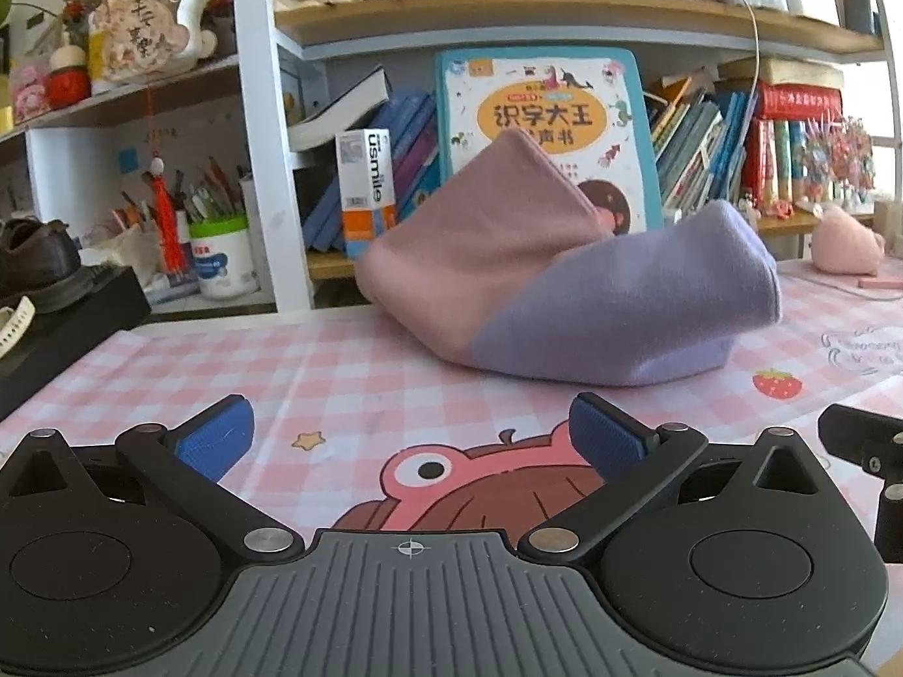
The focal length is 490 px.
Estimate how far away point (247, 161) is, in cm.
75.1
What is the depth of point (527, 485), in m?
0.216
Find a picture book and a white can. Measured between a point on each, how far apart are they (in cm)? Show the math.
Picture book: pixel (575, 99), depth ≈ 50.1 cm
White can: pixel (224, 267), depth ≈ 57.7 cm
Offset across the image ≈ 45.7 cm
Depth offset = 57.7 − 50.1 = 7.6 cm
Distance = √(offset across the image² + depth offset²) = √(45.7² + 7.6²) = 46.3 cm
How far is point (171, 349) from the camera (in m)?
0.440
